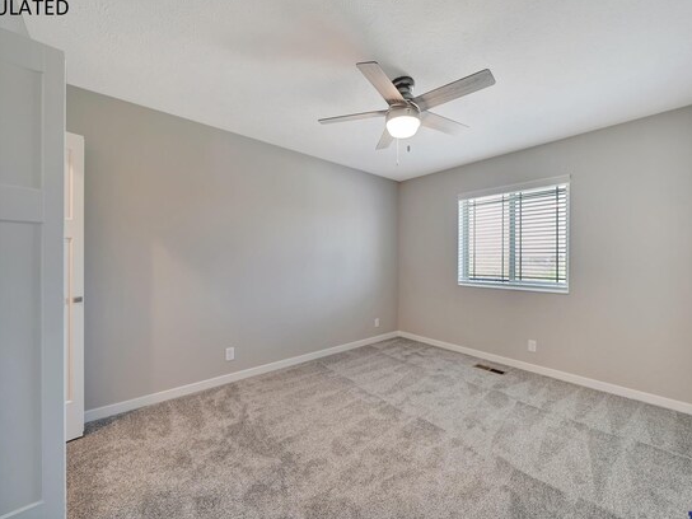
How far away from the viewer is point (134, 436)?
2144 mm

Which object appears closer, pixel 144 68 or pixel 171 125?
pixel 144 68

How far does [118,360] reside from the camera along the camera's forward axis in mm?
2491

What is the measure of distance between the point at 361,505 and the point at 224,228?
2479 millimetres

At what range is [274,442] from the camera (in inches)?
80.6

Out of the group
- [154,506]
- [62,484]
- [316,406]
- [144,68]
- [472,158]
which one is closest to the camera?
[62,484]

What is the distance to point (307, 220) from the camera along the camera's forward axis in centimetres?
363

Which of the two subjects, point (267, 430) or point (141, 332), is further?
point (141, 332)

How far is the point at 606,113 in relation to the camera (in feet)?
7.91

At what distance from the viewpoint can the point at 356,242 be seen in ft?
13.7

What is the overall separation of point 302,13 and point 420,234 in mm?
3236

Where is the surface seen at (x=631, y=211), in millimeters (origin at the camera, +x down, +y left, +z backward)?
(-418, -2517, -2516)

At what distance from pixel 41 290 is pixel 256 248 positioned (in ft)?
7.20

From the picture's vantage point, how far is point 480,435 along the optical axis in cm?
204

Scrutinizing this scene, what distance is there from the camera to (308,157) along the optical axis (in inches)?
143

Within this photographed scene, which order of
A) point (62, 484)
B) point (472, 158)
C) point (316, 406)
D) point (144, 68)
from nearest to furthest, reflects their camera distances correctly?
point (62, 484) < point (144, 68) < point (316, 406) < point (472, 158)

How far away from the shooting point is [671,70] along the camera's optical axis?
1844 millimetres

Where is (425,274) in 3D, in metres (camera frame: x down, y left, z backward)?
(0.21, -1.17, -4.31)

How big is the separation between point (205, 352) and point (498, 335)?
3150mm

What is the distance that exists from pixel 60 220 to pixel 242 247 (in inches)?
80.7

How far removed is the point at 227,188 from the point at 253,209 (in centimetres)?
32

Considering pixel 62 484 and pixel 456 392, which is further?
pixel 456 392

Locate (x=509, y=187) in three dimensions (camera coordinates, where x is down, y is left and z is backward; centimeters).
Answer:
(-81, -187, -334)
